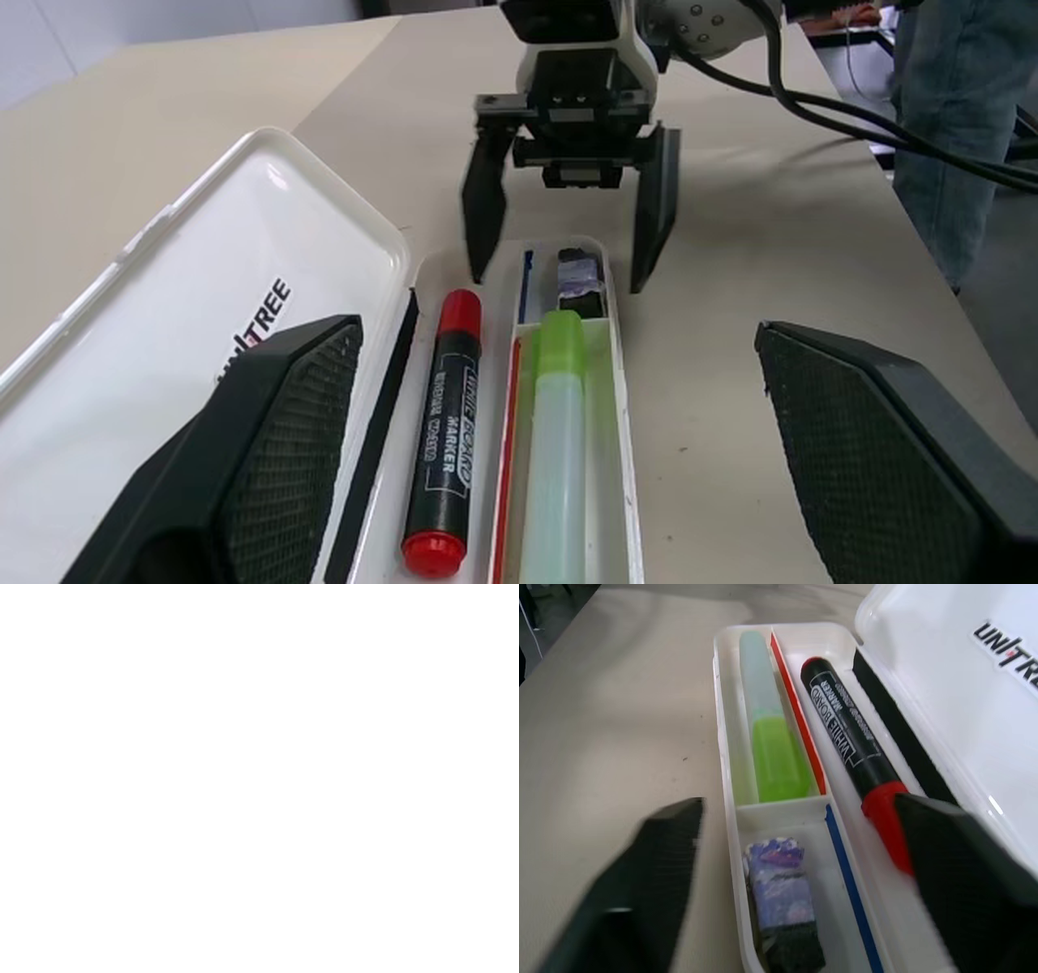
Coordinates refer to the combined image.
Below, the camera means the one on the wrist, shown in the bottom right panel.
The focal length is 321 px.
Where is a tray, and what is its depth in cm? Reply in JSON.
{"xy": [726, 746], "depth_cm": 14.7}
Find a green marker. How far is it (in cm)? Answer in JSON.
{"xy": [766, 742], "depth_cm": 14.4}
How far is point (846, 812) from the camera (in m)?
0.140
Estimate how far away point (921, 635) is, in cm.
16.2
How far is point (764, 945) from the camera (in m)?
0.093
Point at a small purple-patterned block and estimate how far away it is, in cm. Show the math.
Pixel: (780, 904)
Opposite edges: (756, 913), (811, 902)
Apparent span = √((811 − 756)² + (913 − 902)²) = 56 px
Real span ≈ 1.7 cm
Distance = focal length × real span / apparent span = 321 × 1.7 / 56 = 9.7 cm
